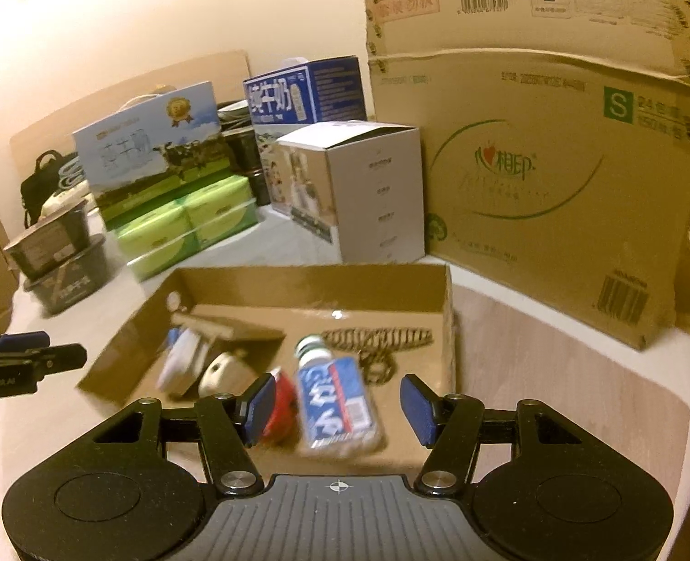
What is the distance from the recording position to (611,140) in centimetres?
21.0

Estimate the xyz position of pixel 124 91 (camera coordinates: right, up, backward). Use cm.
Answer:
(-104.9, 93.1, -120.4)

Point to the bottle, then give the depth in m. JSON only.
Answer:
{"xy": [335, 397], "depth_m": 0.257}

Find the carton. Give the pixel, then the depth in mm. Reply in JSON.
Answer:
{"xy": [545, 175], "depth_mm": 283}

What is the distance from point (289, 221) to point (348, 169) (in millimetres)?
303

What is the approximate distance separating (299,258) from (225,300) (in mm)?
135

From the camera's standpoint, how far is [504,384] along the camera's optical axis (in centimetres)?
27.7

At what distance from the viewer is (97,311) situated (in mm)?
473

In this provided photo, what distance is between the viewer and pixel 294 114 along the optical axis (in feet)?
1.548

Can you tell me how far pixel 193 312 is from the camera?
1.399 ft

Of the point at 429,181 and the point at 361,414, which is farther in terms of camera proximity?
the point at 429,181

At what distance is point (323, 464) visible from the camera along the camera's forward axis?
23.3 cm

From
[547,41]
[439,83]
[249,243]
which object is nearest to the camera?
[547,41]

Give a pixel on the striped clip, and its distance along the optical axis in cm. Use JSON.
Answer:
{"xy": [378, 338], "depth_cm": 34.7}

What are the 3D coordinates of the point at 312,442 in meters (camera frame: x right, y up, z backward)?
(-0.023, -0.117, -0.227)

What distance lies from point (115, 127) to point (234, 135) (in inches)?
9.57

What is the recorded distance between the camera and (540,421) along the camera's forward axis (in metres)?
0.074

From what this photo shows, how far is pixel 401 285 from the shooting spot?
1.159 feet

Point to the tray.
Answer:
(449,312)

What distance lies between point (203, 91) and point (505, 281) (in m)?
0.587

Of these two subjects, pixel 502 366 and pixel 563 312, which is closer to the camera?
pixel 502 366
